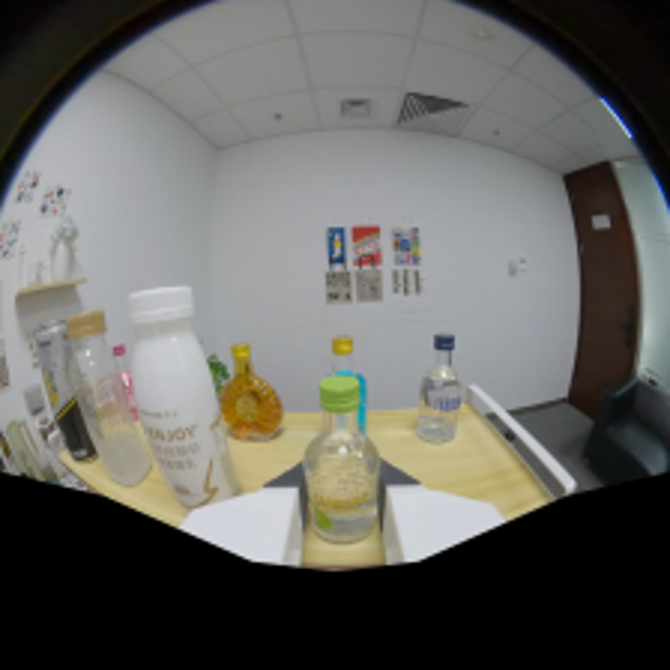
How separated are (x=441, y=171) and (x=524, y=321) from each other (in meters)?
1.445

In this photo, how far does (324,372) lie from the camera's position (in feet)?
6.541

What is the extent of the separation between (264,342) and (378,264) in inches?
40.83

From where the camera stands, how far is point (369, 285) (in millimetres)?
1859

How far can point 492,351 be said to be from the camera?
6.237ft

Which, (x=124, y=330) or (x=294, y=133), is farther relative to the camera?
(x=294, y=133)

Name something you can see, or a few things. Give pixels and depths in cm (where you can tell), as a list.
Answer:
- dark door [635, 285]
- round amber bottle [249, 402]: 22.7 cm
- blue-capped bottle [348, 363]: 21.8 cm
- dark blue cap [444, 342]: 20.7 cm
- green cap [339, 396]: 11.2 cm
- raised rail [524, 450]

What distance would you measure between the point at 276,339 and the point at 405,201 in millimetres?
1438

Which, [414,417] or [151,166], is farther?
[151,166]

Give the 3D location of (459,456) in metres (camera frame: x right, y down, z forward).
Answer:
(0.107, 0.103, 0.191)

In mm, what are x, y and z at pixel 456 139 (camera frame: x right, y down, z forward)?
(1049, -1719, 1568)

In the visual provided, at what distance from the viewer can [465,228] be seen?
1.733 meters

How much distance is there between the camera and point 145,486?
0.469 ft

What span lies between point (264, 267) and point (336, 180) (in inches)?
33.94

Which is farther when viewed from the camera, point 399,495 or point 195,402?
point 195,402

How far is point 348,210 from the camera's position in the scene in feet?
5.787

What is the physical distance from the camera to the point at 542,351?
187.4cm

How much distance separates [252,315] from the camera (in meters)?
1.938
